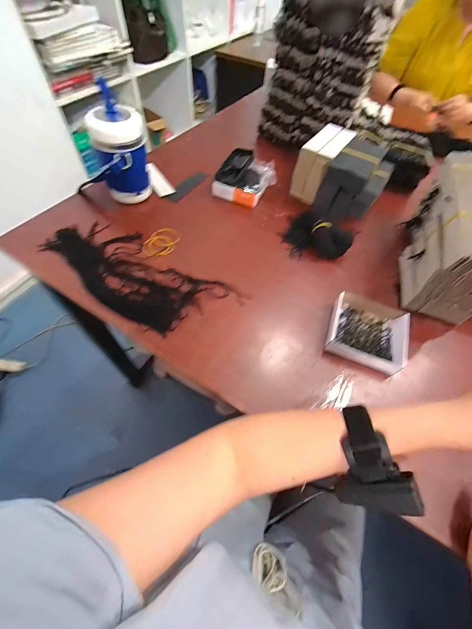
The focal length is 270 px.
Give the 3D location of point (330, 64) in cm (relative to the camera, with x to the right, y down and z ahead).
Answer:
(19.9, -52.9, 56.4)

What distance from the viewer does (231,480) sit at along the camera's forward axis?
238mm

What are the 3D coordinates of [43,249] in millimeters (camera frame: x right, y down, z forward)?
(-327, -110, 455)

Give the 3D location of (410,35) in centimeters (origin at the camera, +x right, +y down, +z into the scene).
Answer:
(65.6, -105.2, 100.4)

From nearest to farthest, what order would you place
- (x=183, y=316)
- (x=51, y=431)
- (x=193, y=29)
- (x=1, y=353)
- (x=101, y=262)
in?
(x=183, y=316) → (x=101, y=262) → (x=51, y=431) → (x=1, y=353) → (x=193, y=29)

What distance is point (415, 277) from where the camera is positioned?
43.6 cm

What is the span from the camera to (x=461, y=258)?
0.34 meters

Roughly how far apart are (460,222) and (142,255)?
0.48 m

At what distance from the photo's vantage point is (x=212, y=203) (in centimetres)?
58.7

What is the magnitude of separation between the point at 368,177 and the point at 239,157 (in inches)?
10.75

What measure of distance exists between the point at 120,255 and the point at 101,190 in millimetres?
185

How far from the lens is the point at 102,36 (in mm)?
1111

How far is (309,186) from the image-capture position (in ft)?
1.89

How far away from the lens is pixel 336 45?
0.55m

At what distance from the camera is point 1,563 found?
121mm

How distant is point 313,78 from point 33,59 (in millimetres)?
1153

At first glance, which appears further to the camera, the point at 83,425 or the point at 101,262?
the point at 83,425

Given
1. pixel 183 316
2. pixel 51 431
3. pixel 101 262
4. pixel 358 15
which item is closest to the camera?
pixel 183 316

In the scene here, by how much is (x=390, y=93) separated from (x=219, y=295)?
1254 millimetres

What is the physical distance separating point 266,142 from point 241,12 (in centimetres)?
191.7

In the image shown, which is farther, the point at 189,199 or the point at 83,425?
the point at 83,425

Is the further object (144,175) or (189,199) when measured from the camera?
(189,199)

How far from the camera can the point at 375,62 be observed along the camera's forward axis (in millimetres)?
561
